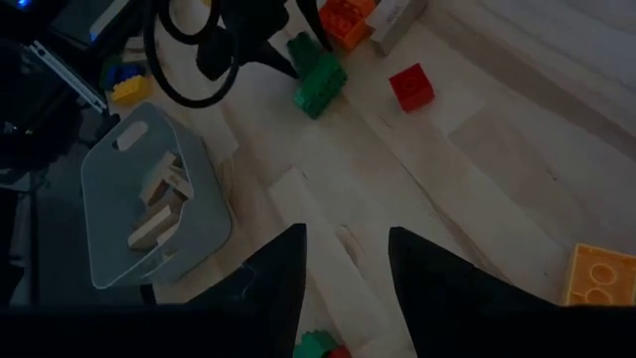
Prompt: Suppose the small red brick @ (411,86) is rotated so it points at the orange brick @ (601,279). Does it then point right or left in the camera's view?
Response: Right

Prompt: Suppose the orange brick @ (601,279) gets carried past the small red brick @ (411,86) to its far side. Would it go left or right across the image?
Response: Left

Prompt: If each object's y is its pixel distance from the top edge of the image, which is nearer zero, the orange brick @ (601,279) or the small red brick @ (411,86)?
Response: The small red brick

